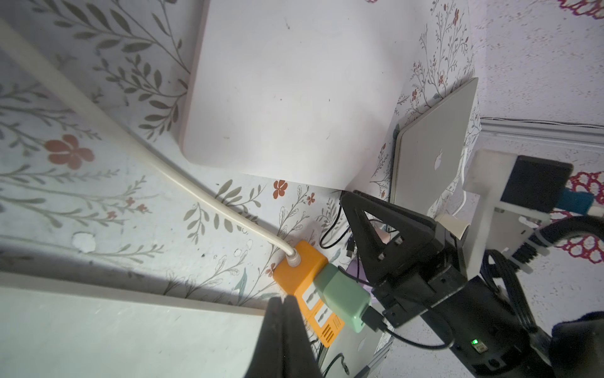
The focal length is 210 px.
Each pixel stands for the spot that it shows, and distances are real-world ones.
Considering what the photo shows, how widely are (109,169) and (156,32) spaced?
0.062 metres

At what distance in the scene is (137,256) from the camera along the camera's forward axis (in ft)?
0.379

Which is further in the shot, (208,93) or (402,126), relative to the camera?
(402,126)

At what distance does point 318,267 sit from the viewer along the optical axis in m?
0.190

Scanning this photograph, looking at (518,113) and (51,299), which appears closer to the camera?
(51,299)

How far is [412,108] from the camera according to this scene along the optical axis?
26.8 cm

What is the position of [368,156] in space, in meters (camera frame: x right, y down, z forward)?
(0.085, -0.030, 0.218)

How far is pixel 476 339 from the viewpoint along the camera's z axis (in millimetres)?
149

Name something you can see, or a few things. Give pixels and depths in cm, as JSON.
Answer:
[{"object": "orange power strip", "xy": [301, 271], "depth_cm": 18.8}]

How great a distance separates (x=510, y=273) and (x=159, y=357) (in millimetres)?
251

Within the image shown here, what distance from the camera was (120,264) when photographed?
4.39 inches

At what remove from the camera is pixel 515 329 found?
0.149 metres

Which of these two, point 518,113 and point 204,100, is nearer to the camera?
point 204,100

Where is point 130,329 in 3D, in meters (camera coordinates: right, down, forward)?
(-0.087, 0.075, 0.118)

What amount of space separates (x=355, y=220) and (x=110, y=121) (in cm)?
19.5

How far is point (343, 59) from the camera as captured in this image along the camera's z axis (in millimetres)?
154

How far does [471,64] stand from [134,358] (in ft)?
1.878

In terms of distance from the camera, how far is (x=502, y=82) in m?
0.472
